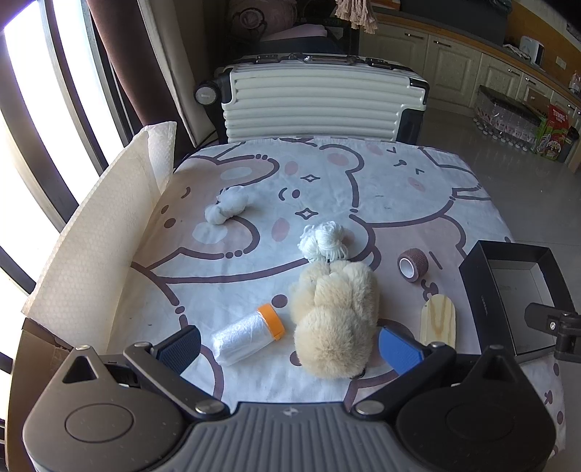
**If the beige plush toy and the brown bandage roll were moved into a crowded drawer, which would need the larger clear patch, the beige plush toy or the brown bandage roll?**
the beige plush toy

**Held up at the same distance, which would hide a larger area of the wall behind it, the brown bandage roll or the beige plush toy?**
the beige plush toy

**Coming at the brown bandage roll from the side opposite the orange cap @ 273,321: is that the left or right in the camera image?**
right

